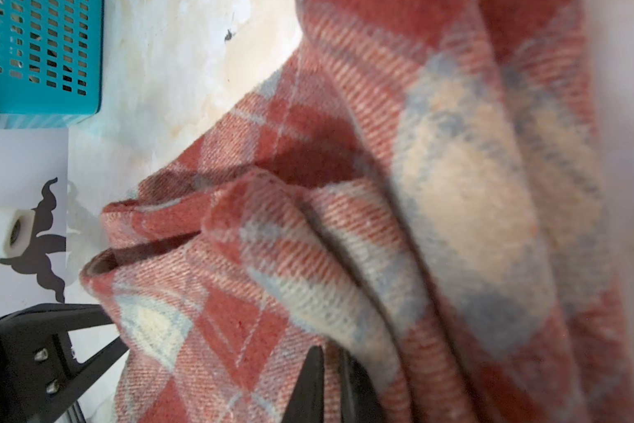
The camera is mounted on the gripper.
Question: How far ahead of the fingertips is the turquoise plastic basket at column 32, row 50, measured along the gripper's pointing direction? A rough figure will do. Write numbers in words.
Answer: twenty-seven centimetres

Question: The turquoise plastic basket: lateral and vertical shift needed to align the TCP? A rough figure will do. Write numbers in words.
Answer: thirty-three centimetres to the left / nine centimetres up

